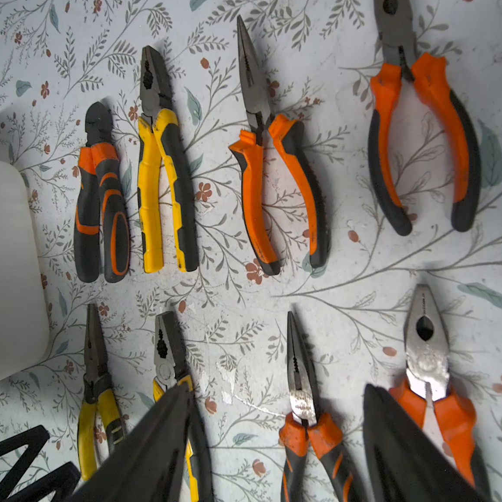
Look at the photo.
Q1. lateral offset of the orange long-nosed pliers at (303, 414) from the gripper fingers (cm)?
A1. Estimate: 1.5 cm right.

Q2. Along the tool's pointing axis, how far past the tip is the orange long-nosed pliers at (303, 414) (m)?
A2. The orange long-nosed pliers at (303, 414): 0.064 m.

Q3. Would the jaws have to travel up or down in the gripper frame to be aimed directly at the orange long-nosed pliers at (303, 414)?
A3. The gripper should go down.

